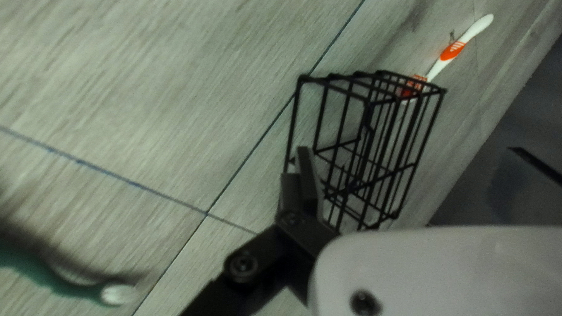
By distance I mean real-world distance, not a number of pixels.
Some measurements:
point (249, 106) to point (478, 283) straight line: 156 mm
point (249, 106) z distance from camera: 200 mm
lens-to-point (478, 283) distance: 70 mm
